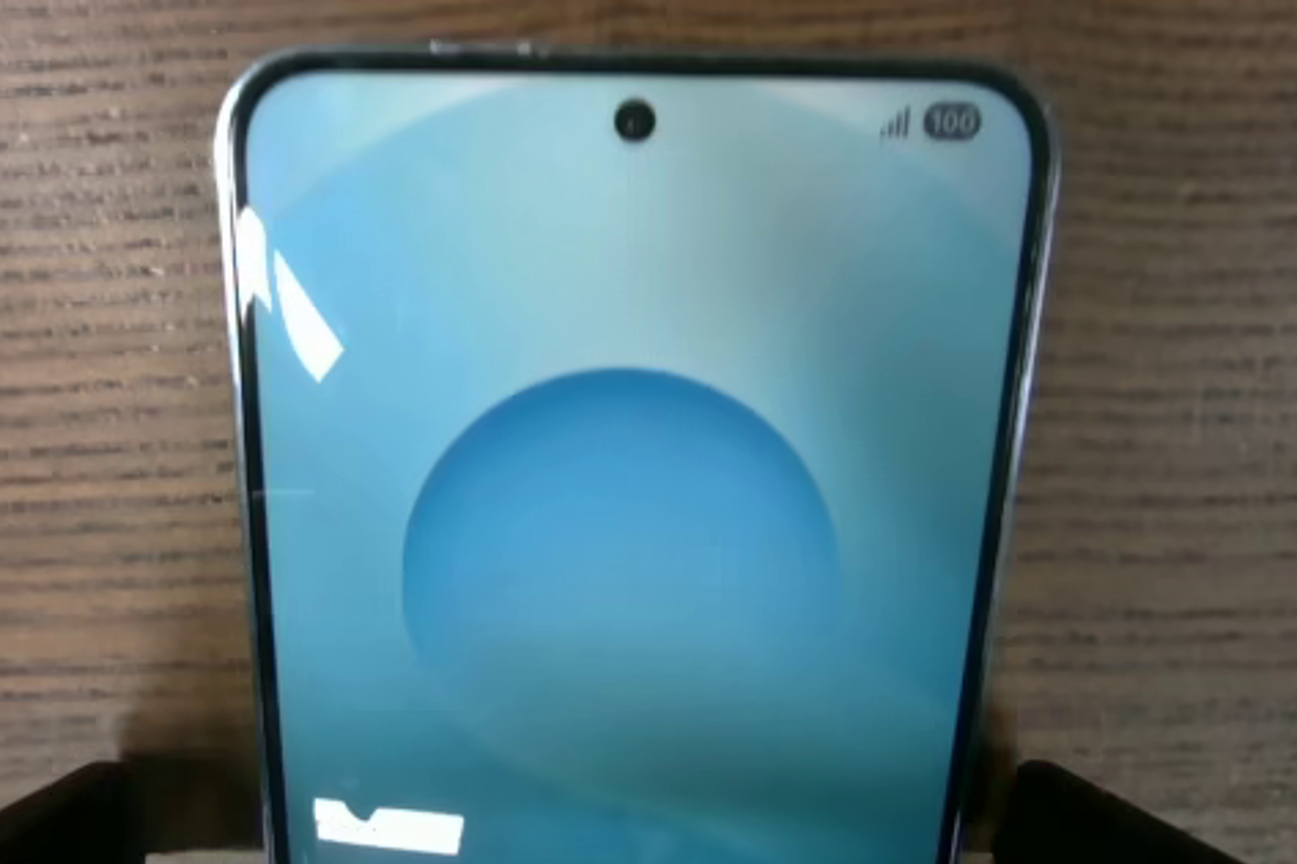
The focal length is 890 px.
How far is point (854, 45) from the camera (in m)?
0.080
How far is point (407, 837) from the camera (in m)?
0.094
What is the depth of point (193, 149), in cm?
8.3
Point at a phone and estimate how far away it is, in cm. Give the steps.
Position in the image: (637, 283)
Edge pixels: (245, 515), (1004, 515)
Apparent size = 1004 - 245 = 759 px
Actual size ≈ 7.5 cm
Distance = focal length · actual size / apparent size = 890 · 7.5 / 759 = 8.8 cm
